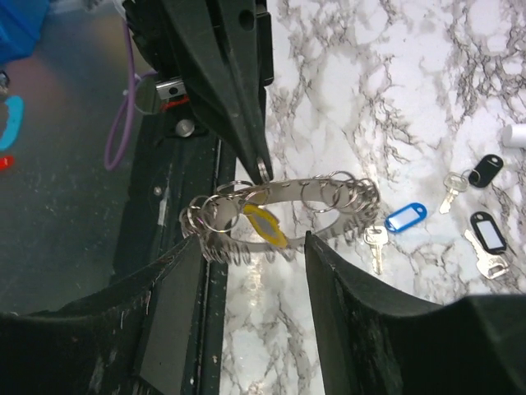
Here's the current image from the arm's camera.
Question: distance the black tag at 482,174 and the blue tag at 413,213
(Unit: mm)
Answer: 89

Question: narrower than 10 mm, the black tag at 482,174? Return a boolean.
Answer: false

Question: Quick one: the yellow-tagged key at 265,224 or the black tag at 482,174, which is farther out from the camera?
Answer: black tag

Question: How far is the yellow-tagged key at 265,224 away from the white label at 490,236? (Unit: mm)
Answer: 277

